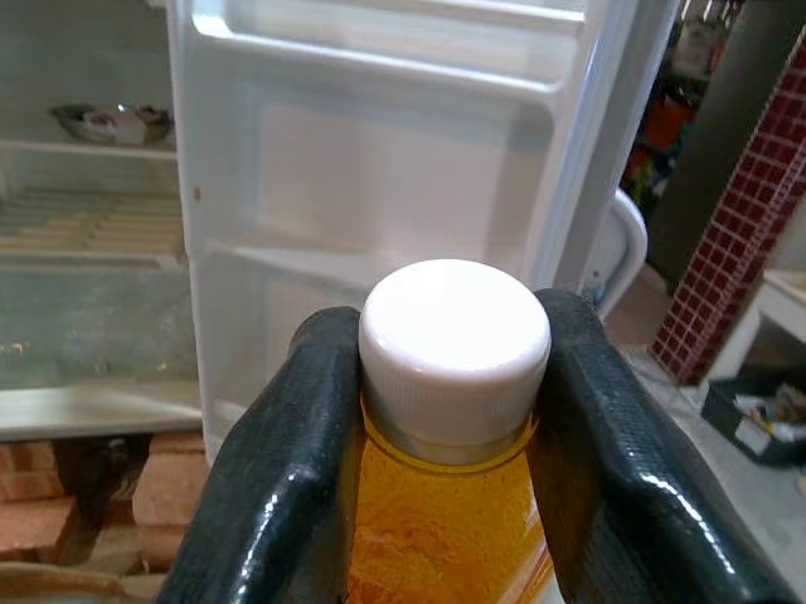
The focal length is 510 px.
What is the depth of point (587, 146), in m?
0.391
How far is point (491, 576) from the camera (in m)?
0.098
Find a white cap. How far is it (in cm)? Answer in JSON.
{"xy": [455, 339], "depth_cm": 7.1}
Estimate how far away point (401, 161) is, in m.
0.496
